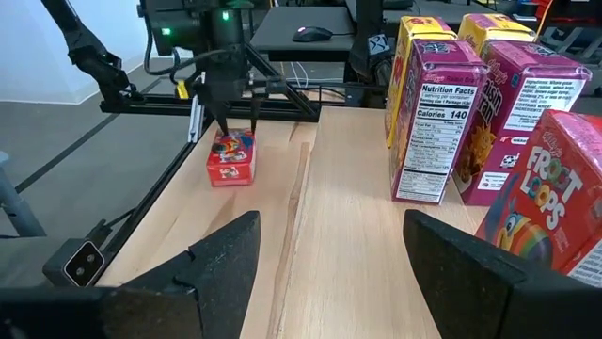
The magenta-pink cardboard Raisin Bran box at x=446, y=75: how far above or below the gripper axis, as the wrist camera sees it? Use a full sentence. From the hand camera's perspective, the magenta-pink cardboard Raisin Bran box at x=446, y=75 is offset from the gripper centerline by 0.044 m up.
The gripper must shift which way to line up with the red cereal box at x=542, y=221, left or right? Use a full sentence. Relative to the gripper, the red cereal box at x=542, y=221 is on the right.
How far left/right, up/down and in/out from the fingertips is the small yellow cardboard cereal box at x=419, y=27? Use a full sentence. The displacement from the fingertips to the small yellow cardboard cereal box at x=419, y=27 in the end-effector frame is 0.092 m to the right, 0.080 m up and 0.206 m forward.
vertical offset of the red cereal box at x=542, y=221 from the tool axis in the gripper's frame? Use a full sentence. In the gripper's frame, the red cereal box at x=542, y=221 sits relative to its pointing line, up or down, at 0.013 m down.
Lateral offset, tool tip to the magenta-pink cardboard Raisin Bran box at x=446, y=75? Use a full sentence. The side-to-side move that centers the gripper on the magenta-pink cardboard Raisin Bran box at x=446, y=75 is 0.081 m to the right.
What forward advance puts the fingertips level with the red cereal box at x=542, y=221? Use a full sentence. Looking down the gripper's axis, the fingertips are behind the red cereal box at x=542, y=221 by 0.021 m.
depth of the magenta-pink cardboard Raisin Bran box at x=446, y=75
Use a full sentence. The magenta-pink cardboard Raisin Bran box at x=446, y=75 lies at roughly 0.197 m from the camera.
